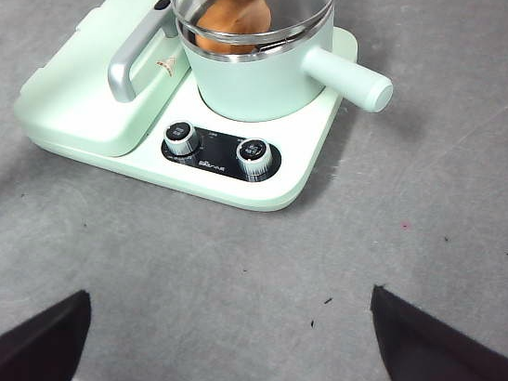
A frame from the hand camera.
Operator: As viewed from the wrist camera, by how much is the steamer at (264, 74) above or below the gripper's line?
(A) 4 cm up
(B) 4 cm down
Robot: A
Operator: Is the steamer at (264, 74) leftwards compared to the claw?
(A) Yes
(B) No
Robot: B
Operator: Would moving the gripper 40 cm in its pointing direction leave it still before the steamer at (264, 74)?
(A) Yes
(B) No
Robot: B
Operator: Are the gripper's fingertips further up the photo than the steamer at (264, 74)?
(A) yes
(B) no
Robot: B
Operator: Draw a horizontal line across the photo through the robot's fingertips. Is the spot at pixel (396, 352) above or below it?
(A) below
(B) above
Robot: A
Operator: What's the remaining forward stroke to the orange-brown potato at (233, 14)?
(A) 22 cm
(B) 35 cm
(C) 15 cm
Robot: B
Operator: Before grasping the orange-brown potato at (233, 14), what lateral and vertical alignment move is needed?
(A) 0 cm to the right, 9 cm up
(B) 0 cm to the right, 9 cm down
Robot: A
